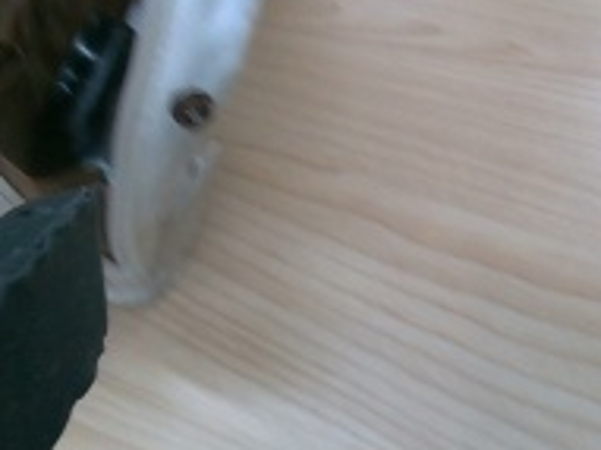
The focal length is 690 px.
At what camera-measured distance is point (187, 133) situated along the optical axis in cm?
16.5

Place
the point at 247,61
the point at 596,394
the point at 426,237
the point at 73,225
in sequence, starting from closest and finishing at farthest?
the point at 73,225, the point at 596,394, the point at 426,237, the point at 247,61

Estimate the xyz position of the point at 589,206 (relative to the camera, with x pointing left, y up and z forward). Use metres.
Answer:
(-0.096, 0.006, 0.225)

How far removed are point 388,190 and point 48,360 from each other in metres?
0.173

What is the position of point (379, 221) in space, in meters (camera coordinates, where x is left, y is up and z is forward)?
(-0.027, 0.001, 0.231)

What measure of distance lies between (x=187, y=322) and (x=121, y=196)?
56 mm

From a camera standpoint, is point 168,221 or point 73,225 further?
point 168,221

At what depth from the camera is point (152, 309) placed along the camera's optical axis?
21.8cm

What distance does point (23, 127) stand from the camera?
19.7 cm

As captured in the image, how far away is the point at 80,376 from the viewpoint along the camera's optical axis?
0.087 meters

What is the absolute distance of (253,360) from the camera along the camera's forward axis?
0.666 feet

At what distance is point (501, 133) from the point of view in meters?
0.251

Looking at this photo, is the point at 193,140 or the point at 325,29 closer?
the point at 193,140

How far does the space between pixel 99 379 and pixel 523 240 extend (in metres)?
0.137

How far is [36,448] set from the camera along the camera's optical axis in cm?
7.6

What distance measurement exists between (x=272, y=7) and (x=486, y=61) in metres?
0.106

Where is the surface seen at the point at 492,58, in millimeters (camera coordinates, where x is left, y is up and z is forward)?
(-80, 70, 279)

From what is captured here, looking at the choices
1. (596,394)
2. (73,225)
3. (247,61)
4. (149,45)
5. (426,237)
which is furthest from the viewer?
(247,61)

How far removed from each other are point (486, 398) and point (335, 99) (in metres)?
0.135

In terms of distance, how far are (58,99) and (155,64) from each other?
0.066 m

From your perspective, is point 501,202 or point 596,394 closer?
point 596,394

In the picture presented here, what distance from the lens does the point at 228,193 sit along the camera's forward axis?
246 millimetres

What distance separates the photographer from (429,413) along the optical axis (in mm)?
187
